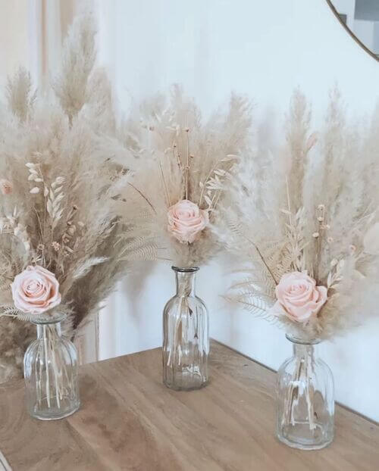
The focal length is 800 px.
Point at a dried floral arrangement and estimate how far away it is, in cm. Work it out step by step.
Pixel: (186, 169)
Opposite edges: (180, 87), (183, 266)
Size in the image = sqrt((183 - 180)^2 + (266 - 87)^2) = 179 px
Actual size ≈ 23.7 cm
Depth = focal length * actual size / size in the image = 800 * 23.7 / 179 = 105.9 cm
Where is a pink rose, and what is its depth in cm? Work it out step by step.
Pixel: (299, 297)
Opposite edges: (277, 297), (327, 295)
Size in the image = sqrt((327 - 277)^2 + (297 - 295)^2) = 50 px
Actual size ≈ 5.5 cm
Depth = focal length * actual size / size in the image = 800 * 5.5 / 50 = 88.0 cm
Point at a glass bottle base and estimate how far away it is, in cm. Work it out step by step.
Pixel: (305, 437)
Opposite edges: (277, 435), (332, 438)
Size in the image = sqrt((332 - 277)^2 + (438 - 435)^2) = 55 px
Actual size ≈ 6.7 cm
Depth = focal length * actual size / size in the image = 800 * 6.7 / 55 = 97.5 cm
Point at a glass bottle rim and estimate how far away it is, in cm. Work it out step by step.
Pixel: (48, 318)
Opposite edges: (30, 321), (66, 315)
Size in the image = sqrt((66 - 30)^2 + (321 - 315)^2) = 36 px
Actual size ≈ 4.7 cm
Depth = focal length * actual size / size in the image = 800 * 4.7 / 36 = 104.4 cm
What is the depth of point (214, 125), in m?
1.08
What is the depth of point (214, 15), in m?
1.20
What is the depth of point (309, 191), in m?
0.89
